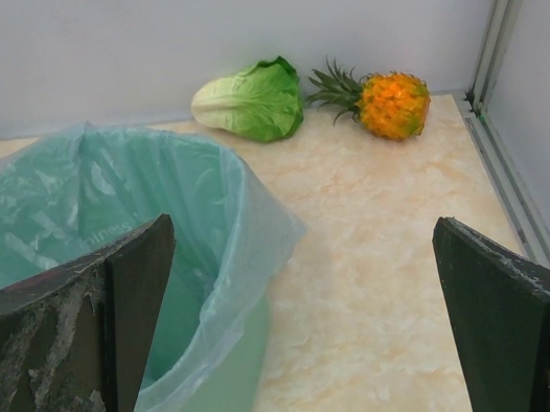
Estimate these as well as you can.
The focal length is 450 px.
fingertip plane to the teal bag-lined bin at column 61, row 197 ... 146 millimeters.
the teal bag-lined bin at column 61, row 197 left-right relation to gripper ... Left.
